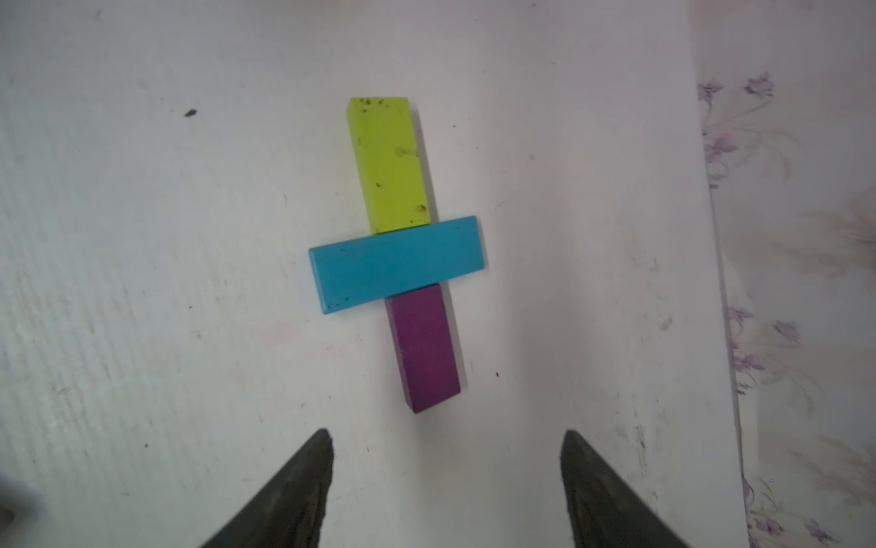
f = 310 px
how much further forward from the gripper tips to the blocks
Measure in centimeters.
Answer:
8
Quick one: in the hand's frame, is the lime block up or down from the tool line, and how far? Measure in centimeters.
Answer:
6 up
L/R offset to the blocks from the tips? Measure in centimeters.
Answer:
2 to the left
